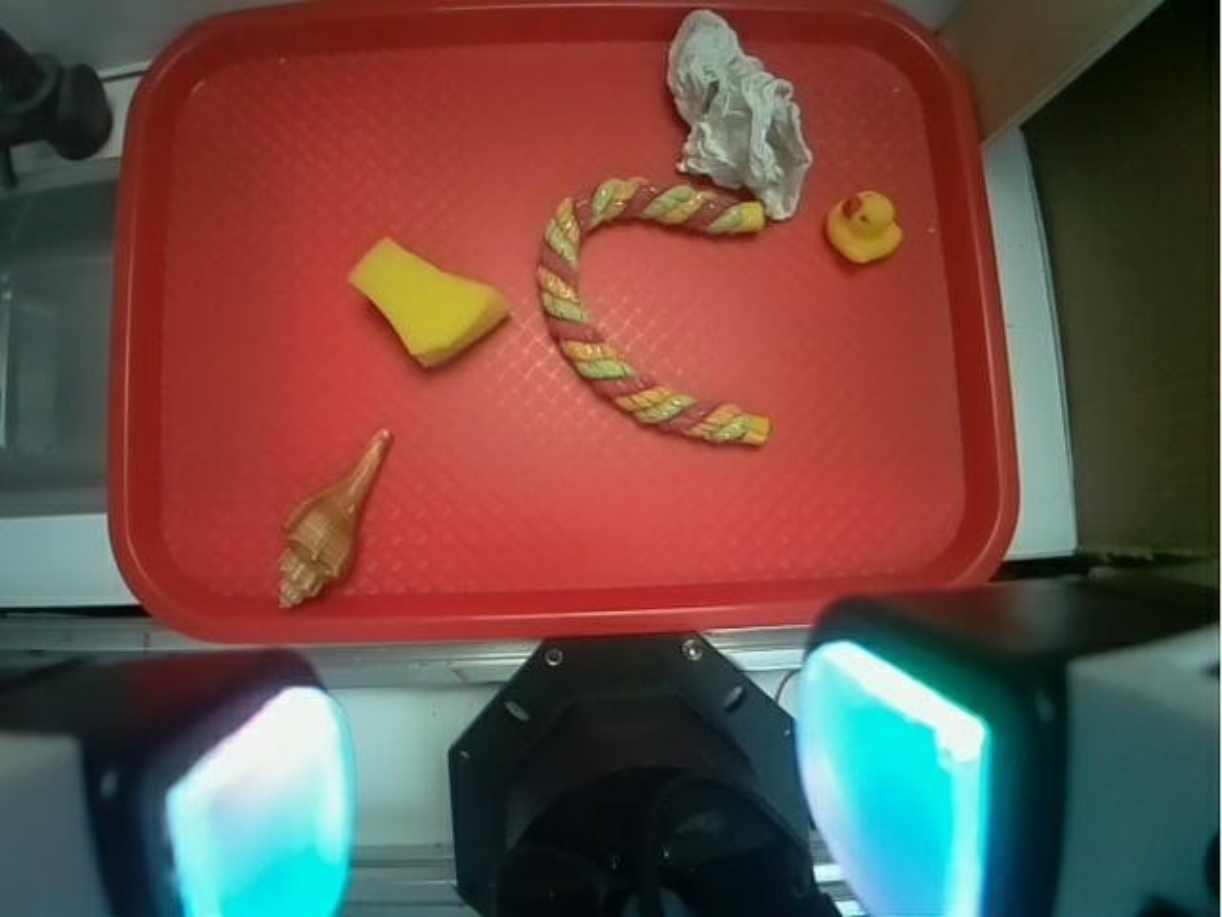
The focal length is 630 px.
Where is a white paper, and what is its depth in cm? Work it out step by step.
Position in the image: (737, 111)
Edges: (706, 177), (764, 67)
Span in pixels = sqrt((764 - 706)^2 + (177 - 67)^2) = 124 px
Actual span: about 5.1 cm
Depth = focal length * actual span / span in pixels = 630 * 5.1 / 124 = 25.9 cm
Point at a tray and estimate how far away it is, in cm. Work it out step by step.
Position in the image: (247, 232)
Edges: (113, 320), (999, 320)
Span in pixels = 999 - 113 = 886 px
Actual span: about 41.4 cm
Depth = focal length * actual span / span in pixels = 630 * 41.4 / 886 = 29.4 cm
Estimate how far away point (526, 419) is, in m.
0.289
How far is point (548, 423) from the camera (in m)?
0.290
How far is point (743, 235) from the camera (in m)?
0.298
